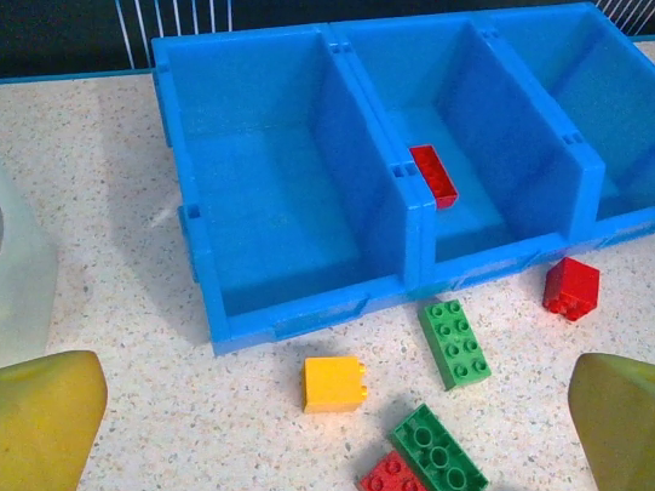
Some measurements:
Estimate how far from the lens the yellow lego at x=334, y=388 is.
About 12.8 inches.

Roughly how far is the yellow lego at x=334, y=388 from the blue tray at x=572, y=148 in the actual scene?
About 10.2 inches.

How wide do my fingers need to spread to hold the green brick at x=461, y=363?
About 1.4 inches.

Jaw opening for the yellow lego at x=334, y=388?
About 1.6 inches.

